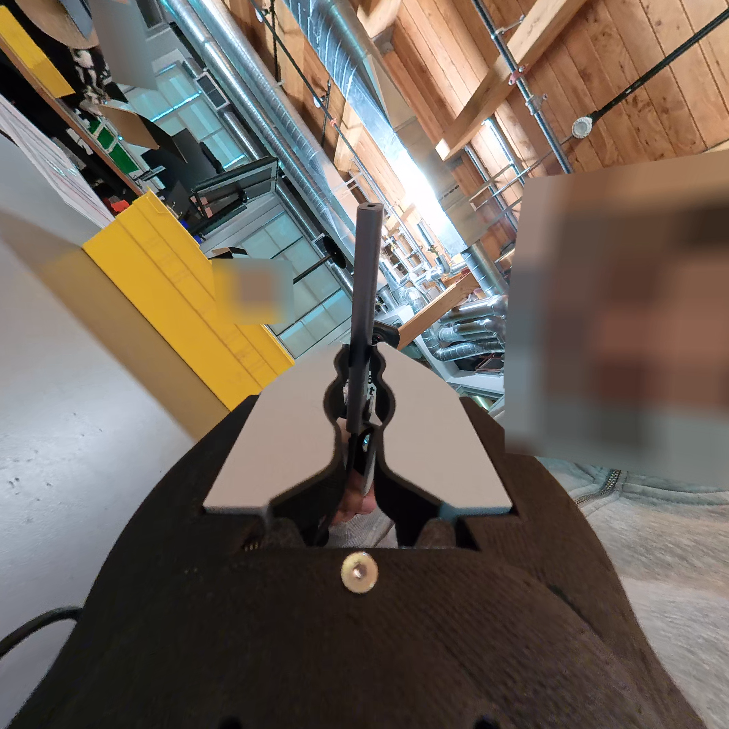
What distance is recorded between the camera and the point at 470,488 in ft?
0.221

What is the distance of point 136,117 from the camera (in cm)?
196.6

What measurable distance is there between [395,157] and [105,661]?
10.831ft

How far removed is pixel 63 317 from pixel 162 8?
8.056 metres

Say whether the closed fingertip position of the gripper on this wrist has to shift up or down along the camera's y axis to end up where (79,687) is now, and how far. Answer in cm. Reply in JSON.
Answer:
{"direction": "down", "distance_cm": 5.1}

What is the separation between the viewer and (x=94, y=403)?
0.607 feet

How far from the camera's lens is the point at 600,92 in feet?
6.666

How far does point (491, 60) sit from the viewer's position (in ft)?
7.922

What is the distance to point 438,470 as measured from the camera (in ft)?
0.233

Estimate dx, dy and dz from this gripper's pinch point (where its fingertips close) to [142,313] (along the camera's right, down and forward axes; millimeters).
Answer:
(-265, -51, 223)

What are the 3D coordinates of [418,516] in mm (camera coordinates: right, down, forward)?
(12, 34, 68)

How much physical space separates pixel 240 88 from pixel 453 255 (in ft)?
15.215

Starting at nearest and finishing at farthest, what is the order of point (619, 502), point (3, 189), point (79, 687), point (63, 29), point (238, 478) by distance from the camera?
point (79, 687) → point (238, 478) → point (619, 502) → point (63, 29) → point (3, 189)

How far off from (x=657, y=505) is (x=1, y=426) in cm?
39.3

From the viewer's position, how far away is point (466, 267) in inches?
131.04

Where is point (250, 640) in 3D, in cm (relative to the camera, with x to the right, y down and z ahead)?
(-1.6, 3.9, 4.3)

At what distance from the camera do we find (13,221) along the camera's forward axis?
25.6 cm

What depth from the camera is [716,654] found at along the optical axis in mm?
143

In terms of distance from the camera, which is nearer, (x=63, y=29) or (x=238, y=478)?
(x=238, y=478)

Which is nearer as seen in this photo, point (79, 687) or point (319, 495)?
point (79, 687)

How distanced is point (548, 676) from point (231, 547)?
52 millimetres

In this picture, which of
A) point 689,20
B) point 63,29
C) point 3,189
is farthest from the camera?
point 689,20

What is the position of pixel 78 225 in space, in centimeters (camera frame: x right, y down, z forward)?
(-37.2, -18.1, 39.8)

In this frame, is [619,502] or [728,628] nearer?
[728,628]

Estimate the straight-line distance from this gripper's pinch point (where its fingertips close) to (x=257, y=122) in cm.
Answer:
649.5

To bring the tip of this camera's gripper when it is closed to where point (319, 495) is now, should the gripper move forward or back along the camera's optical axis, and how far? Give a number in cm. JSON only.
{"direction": "back", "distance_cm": 7.4}

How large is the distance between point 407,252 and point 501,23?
2845mm
